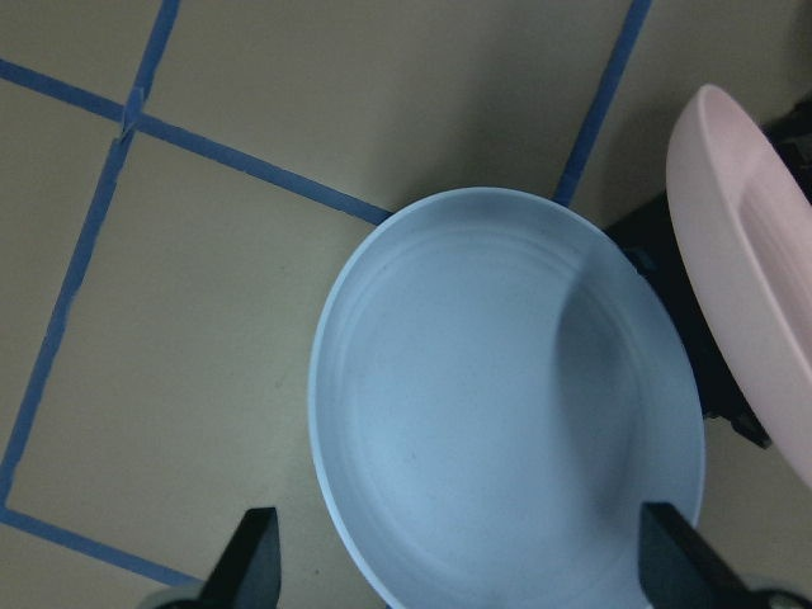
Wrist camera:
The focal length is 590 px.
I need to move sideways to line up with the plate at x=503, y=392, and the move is 37mm to the right.
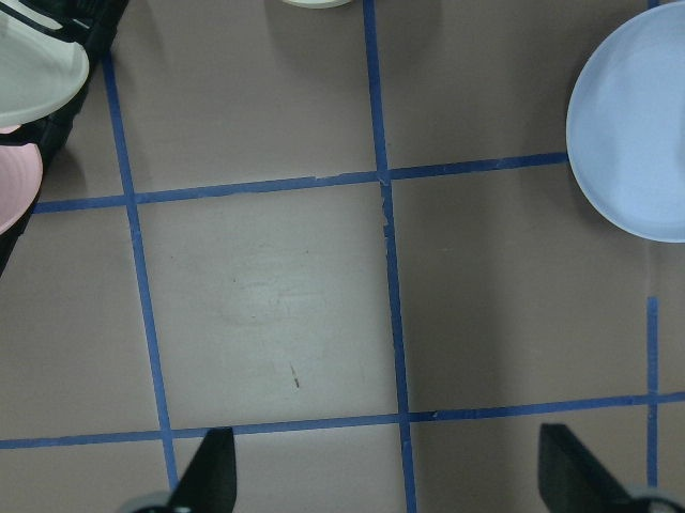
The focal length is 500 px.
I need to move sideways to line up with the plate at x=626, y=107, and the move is 238mm to the right.
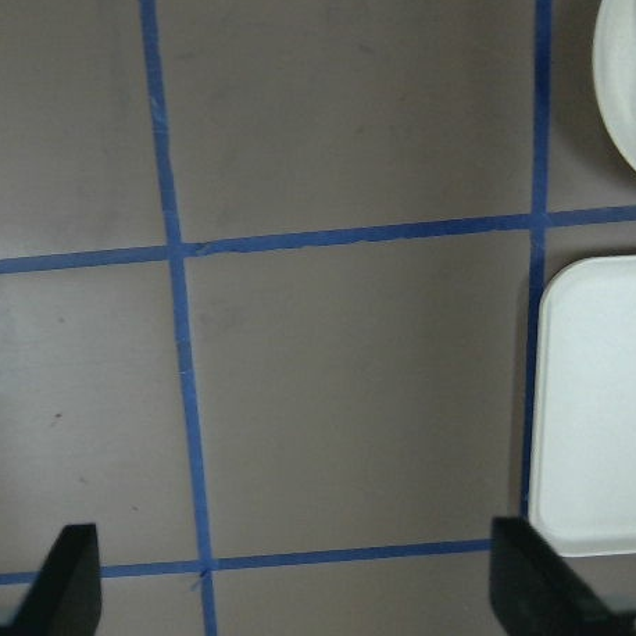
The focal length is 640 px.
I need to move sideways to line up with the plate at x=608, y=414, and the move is 245mm to the right.
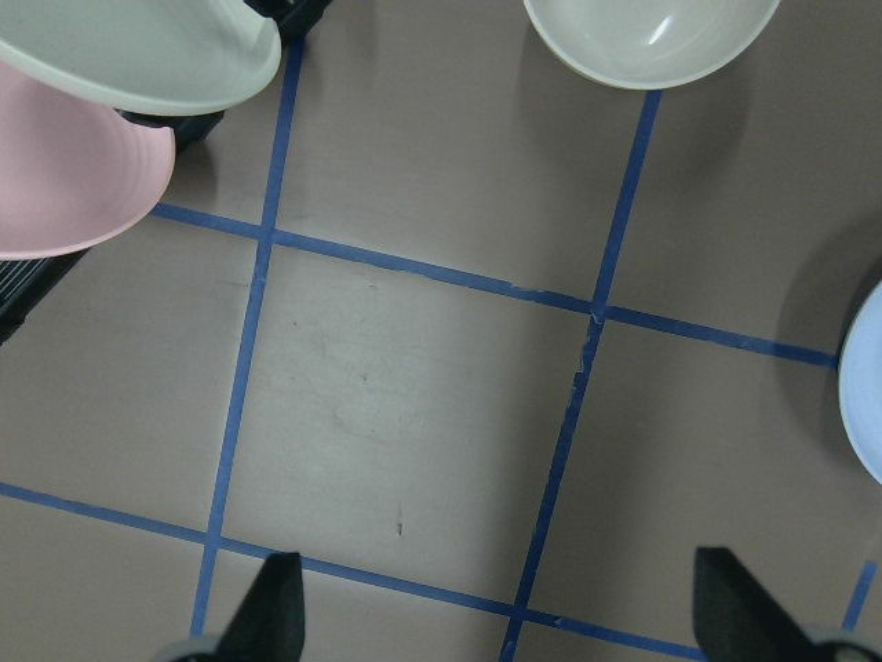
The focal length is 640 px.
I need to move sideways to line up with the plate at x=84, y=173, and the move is 250mm to the left.
